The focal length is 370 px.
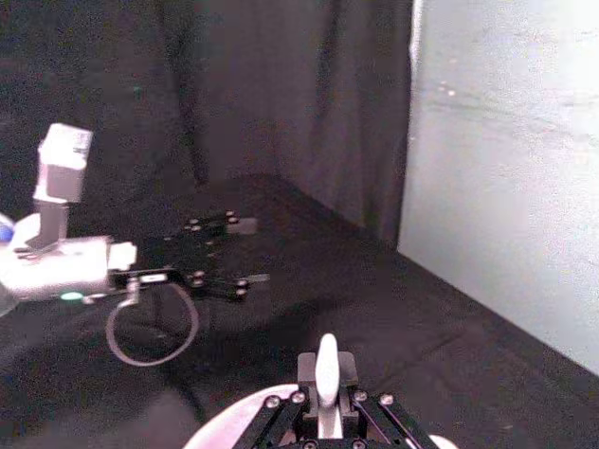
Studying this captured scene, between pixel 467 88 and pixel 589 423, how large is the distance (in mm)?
600

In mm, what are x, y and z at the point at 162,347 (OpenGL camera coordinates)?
(-160, -143, -433)

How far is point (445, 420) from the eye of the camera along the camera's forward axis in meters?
0.348

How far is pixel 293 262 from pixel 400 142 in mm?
448

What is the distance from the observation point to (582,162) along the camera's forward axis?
1.962 feet

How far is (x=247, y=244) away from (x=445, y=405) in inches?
14.88

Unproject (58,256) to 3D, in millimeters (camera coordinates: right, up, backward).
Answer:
(-222, -29, -341)

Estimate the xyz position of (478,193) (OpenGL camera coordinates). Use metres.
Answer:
(0.374, 0.064, -0.777)

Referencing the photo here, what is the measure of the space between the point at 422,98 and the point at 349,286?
522mm

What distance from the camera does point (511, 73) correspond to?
0.649 metres

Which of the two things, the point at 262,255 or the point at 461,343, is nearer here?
the point at 461,343

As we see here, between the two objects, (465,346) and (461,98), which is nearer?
(465,346)

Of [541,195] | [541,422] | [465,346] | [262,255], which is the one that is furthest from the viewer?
[541,195]

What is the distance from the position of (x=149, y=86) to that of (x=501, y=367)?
72.3cm

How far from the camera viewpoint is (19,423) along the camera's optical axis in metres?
0.363

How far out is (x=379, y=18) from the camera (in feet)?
2.478

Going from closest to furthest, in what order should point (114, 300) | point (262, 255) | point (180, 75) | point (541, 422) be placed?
point (541, 422)
point (114, 300)
point (262, 255)
point (180, 75)

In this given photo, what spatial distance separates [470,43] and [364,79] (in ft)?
0.716

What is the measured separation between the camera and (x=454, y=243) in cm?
86.6

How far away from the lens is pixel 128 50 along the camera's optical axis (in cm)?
66.6

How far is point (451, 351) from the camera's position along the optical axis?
0.410 m

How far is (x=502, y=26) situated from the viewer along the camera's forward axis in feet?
2.096

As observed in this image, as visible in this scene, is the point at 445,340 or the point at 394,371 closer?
the point at 394,371
